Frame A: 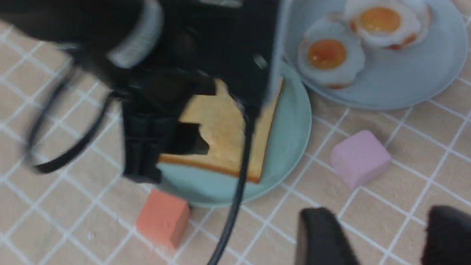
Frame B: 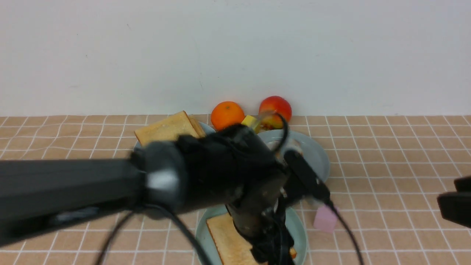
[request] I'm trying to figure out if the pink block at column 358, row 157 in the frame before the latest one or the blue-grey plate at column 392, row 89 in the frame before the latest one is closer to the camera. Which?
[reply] the pink block
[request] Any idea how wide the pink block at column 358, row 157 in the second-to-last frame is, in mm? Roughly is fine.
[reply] 47 millimeters
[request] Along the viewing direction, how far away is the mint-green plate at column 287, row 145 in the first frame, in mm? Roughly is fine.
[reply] 444 millimeters
